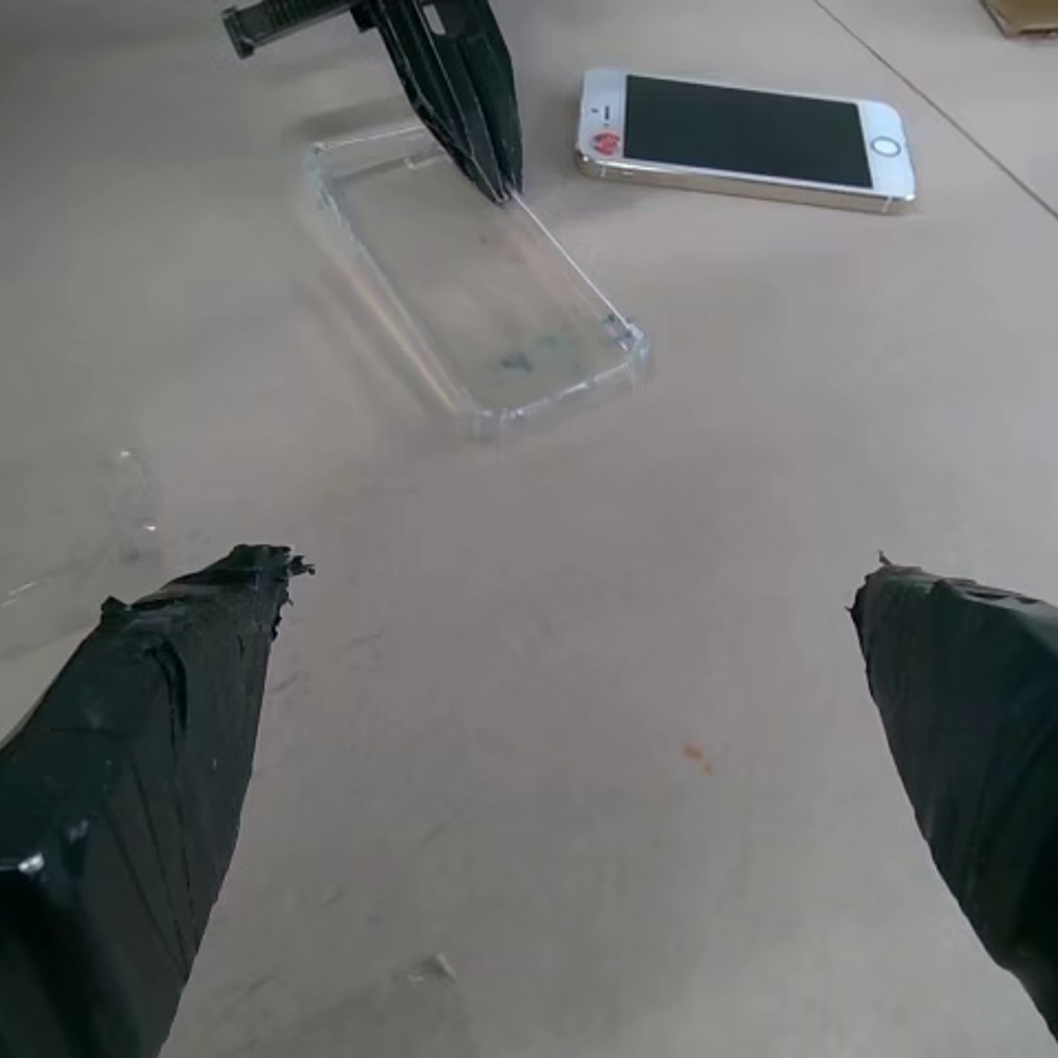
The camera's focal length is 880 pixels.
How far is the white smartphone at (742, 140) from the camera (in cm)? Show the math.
True span ≈ 12.2 cm
Endpoints: (581, 121), (910, 161)
Span in pixels = sqrt((910 - 581)^2 + (161 - 121)^2) = 331 px
Depth = focal length * true span / span in pixels = 880 * 12.2 / 331 = 32.4 cm
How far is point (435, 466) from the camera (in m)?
0.238
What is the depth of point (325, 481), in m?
0.232
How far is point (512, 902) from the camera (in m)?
0.179
